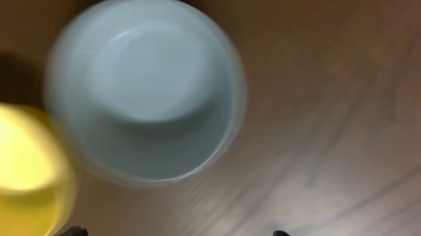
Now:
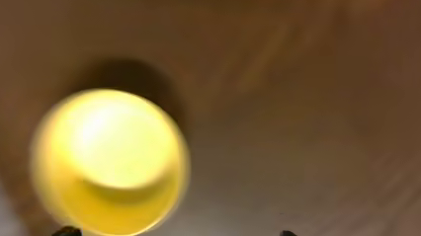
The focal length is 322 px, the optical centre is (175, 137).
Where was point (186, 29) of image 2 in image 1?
[26, 13]
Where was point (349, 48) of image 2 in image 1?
out of view
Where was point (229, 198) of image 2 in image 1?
[132, 185]
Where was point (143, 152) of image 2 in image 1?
[31, 158]
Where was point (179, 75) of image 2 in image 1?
[37, 68]
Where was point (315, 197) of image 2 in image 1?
[220, 165]
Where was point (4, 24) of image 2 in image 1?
out of view
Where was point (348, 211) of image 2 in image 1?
[258, 172]
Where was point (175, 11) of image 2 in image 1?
out of view
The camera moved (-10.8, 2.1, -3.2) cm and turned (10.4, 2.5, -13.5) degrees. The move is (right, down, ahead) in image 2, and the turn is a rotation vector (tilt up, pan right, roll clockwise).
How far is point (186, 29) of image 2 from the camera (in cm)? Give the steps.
Match in image 1: (26, 13)
Lens distortion: small
Corrected for the turn = (26, 13) rotated by (-10.4, -2.5, 13.5) degrees = (44, 43)
Parallax in x = 44 − 186 = -142 px
Pixels from centre = 44 − 175 = -131 px
Depth = (focal length × move right − pixels from centre × move ahead) ÷ parallax = (322 × (-10.8) − (-131) × (-3.2)) ÷ (-142) = (-3477.6 − 419.2) ÷ (-142) = -3896.8 ÷ (-142) = 27.4 cm
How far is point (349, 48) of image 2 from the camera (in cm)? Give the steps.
Match in image 1: out of view, so can't triangulate
Depth ≈ 26.0 cm
